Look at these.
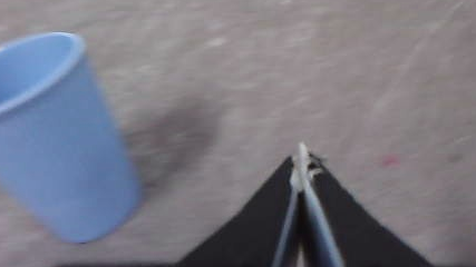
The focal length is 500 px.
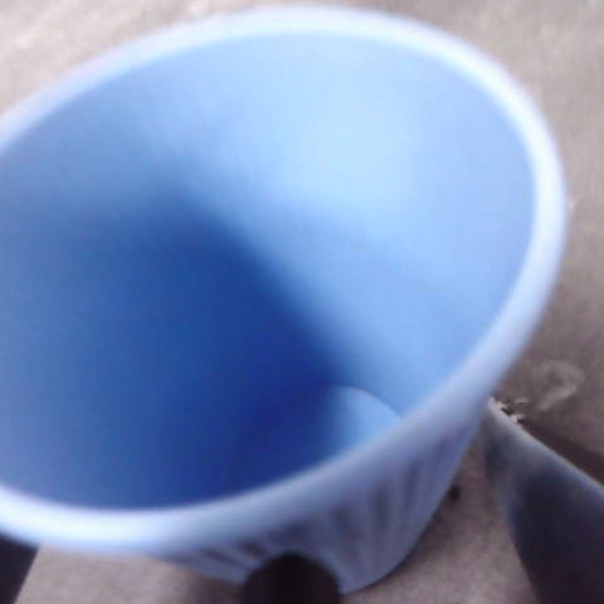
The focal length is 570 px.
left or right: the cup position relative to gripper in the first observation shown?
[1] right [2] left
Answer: 2
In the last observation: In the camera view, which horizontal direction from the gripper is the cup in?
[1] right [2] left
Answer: 2
